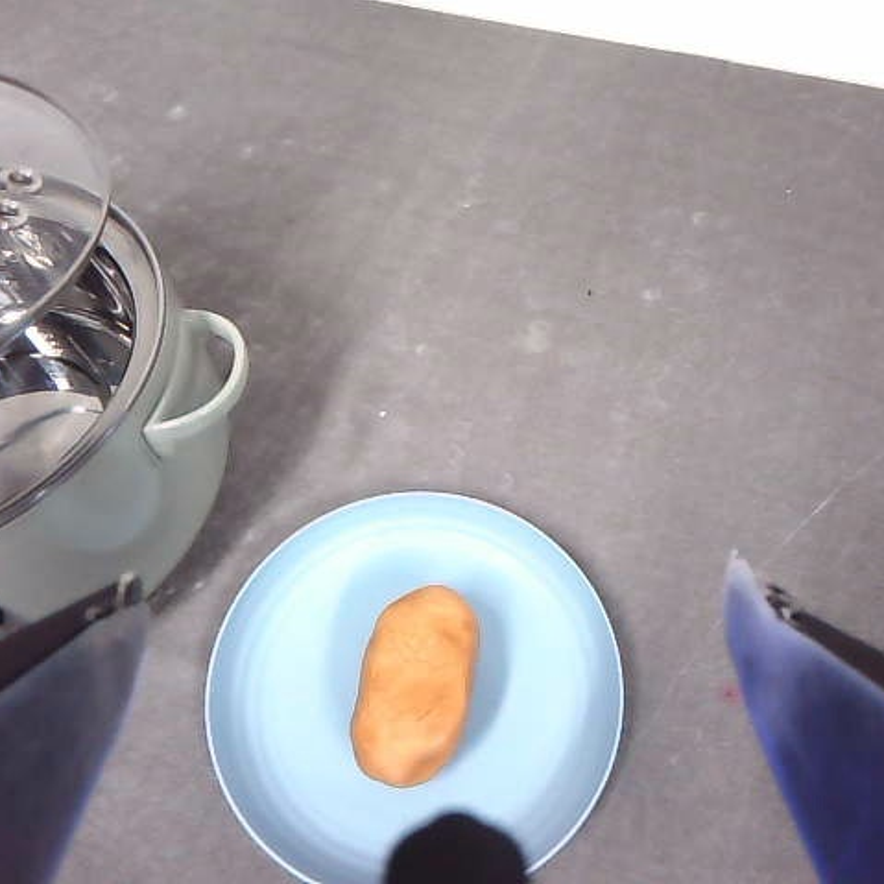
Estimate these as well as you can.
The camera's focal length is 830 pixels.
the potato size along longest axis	8.9cm.
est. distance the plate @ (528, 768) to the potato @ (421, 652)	8.3cm.
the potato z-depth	37.4cm.
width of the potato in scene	4.9cm.
